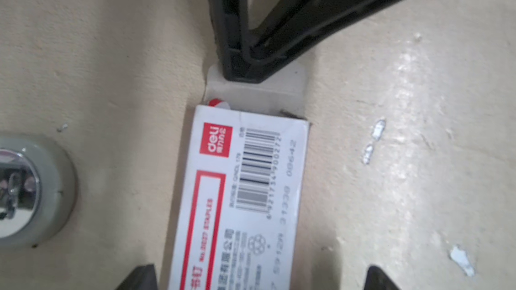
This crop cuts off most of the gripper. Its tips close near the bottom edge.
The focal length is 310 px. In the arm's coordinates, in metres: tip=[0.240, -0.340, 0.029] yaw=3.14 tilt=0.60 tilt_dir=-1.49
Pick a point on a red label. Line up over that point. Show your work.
Red label: pixel (208, 193)
Spot straight below the gripper: (254, 277)
Error right in the picture ≈ -0.015 m
Error up in the picture ≈ 0.025 m
Picture right, in the arm's axes = (cos(yaw), sin(yaw)) = (cos(3.14), sin(3.14)) = (-1.000, 0.002)
Picture up, in the arm's axes = (-sin(yaw), cos(yaw)) = (-0.002, -1.000)
Move = error right × picture right + error up × picture up = -0.015 × (-1.000, 0.002) + 0.025 × (-0.002, -1.000) = (0.015, -0.025) m
New position = tip + move = (0.240, -0.340) + (0.015, -0.025) = (0.255, -0.365) m
Length of the move = √(0.015² + (-0.025)²) = 0.029 m
Lined up already (within 0.02 m)? 0.029 ≥ 0.02, so no
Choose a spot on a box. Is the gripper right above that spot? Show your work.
Box: pixel (244, 165)
Spot straight below the gripper: (254, 277)
Error right in the picture ≈ -0.003 m
Error up in the picture ≈ 0.034 m
Picture right, in the arm's axes = (cos(yaw), sin(yaw)) = (cos(3.14), sin(3.14)) = (-1.000, 0.002)
Picture up, in the arm's axes = (-sin(yaw), cos(yaw)) = (-0.002, -1.000)
Move = error right × picture right + error up × picture up = -0.003 × (-1.000, 0.002) + 0.034 × (-0.002, -1.000) = (0.003, -0.034) m
New position = tip + move = (0.240, -0.340) + (0.003, -0.034) = (0.243, -0.374) m
Length of the move = √(0.003² + (-0.034)²) = 0.034 m
Lined up (within 0.02 m)? 0.034 ≥ 0.02, so no
